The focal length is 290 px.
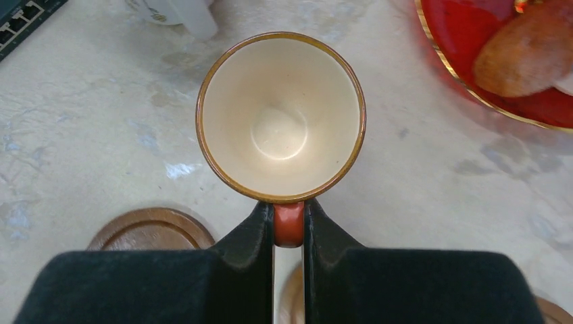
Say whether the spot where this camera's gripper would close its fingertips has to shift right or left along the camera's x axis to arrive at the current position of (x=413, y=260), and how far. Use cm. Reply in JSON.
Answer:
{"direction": "right", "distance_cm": 1.6}

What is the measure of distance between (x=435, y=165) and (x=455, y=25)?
0.410 ft

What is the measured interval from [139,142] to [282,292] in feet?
0.554

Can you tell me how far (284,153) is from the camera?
112mm

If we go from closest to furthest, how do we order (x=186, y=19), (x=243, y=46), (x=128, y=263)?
(x=128, y=263)
(x=243, y=46)
(x=186, y=19)

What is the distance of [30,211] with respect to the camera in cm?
23.8

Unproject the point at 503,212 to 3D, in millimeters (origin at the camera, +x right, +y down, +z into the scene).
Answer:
(178, 38, 245)

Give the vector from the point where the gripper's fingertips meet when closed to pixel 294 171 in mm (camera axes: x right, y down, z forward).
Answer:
(2, -14, -40)

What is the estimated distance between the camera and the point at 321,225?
9.8 centimetres

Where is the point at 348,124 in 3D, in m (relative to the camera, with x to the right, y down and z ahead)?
(0.021, -0.016, 0.108)

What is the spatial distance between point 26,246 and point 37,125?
3.93 inches

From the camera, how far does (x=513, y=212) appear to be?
0.805ft

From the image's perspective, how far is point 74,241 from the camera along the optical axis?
0.777ft

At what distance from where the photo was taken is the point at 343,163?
0.107 meters

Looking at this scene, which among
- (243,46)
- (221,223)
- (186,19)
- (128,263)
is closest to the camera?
(128,263)

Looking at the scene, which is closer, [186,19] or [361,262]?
[361,262]

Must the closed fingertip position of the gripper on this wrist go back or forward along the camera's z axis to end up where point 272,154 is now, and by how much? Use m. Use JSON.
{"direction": "back", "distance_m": 0.038}

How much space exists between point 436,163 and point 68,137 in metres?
0.310

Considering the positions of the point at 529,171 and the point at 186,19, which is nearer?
the point at 186,19

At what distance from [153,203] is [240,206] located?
0.237ft

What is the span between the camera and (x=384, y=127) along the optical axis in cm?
24.9

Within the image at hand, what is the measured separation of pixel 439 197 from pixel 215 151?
208 millimetres

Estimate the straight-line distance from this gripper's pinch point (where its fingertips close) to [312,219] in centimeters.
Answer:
4.7

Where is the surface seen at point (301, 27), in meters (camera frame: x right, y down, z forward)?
(0.008, -0.122, 0.255)

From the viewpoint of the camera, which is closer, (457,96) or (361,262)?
(361,262)

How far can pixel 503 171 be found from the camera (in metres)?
0.248

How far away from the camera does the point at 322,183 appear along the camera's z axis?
0.106 m
